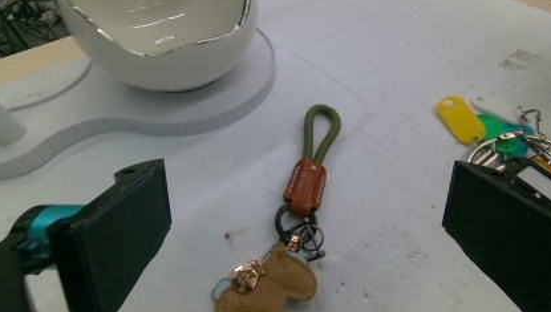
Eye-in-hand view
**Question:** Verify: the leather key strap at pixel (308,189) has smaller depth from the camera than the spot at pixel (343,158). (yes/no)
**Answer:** Yes.

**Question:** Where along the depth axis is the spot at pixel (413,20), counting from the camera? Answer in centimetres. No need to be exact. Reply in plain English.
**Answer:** Relative to the camera, the spot at pixel (413,20) sits at a depth of 34 cm.

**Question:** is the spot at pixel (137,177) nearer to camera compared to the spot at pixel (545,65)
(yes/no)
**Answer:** Yes.

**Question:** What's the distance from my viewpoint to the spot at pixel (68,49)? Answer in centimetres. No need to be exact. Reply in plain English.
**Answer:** The depth of the spot at pixel (68,49) is 32 cm.

